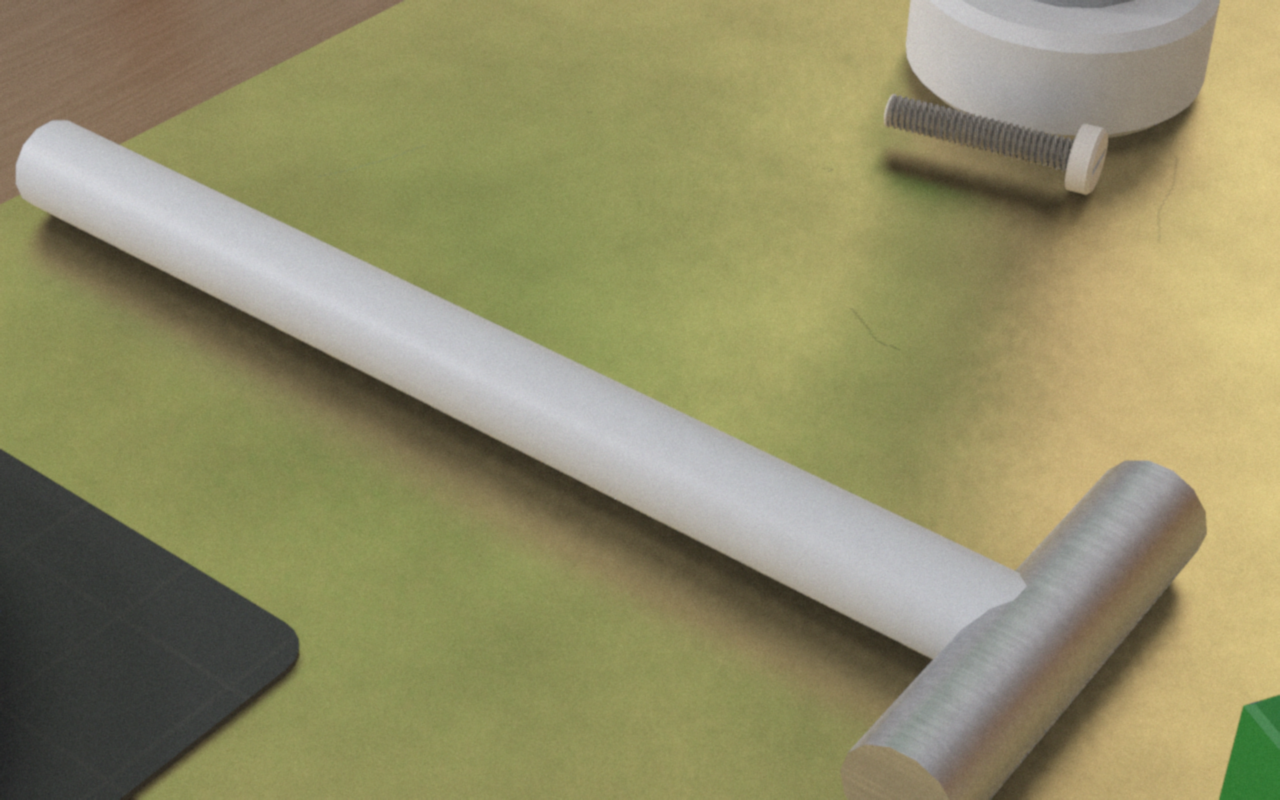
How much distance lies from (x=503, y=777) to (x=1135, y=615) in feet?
0.458

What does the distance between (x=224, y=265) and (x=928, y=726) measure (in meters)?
0.229

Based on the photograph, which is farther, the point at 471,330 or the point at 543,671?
the point at 471,330

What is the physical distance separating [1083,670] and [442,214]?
0.240 metres

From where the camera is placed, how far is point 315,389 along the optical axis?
57.5 cm

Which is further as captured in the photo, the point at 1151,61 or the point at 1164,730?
the point at 1151,61

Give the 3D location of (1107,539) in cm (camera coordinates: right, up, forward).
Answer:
(10.0, -3.0, 49.7)

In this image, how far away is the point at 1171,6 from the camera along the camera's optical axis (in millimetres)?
666

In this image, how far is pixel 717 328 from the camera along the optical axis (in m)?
0.598

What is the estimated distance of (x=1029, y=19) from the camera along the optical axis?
0.658 m

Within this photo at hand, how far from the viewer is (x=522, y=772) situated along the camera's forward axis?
0.476 m

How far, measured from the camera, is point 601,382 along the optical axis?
21.18 inches

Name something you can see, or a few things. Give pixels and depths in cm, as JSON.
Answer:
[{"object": "bolt", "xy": [1006, 139], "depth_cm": 65.1}]

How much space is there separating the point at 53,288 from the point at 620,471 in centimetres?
17.5

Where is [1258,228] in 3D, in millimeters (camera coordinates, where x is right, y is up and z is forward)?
(171, 47, 640)

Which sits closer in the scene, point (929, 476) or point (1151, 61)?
point (929, 476)

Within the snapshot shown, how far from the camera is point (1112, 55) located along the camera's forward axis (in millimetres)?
653

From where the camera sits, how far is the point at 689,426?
526mm
